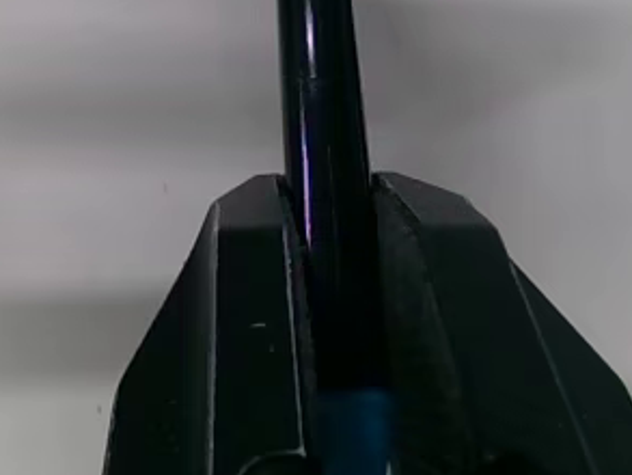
<question>Guess how far the point at (240, 378) is from the lens. Round it.</question>
<answer>7 cm</answer>
<question>quick q: the point at (374, 210) under 6.5 cm from the cam?</question>
<answer>nope</answer>
<question>Along the viewing direction, how far away is the point at (147, 348)? Round it.</question>
<answer>7 cm</answer>
<question>Give me the range from the camera to the point at (538, 346). Round it.</question>
<answer>7 cm</answer>
<question>I need the actual distance from the point at (240, 378) to the point at (374, 210), not the on-screen one. Round it.</question>
<answer>3 cm</answer>
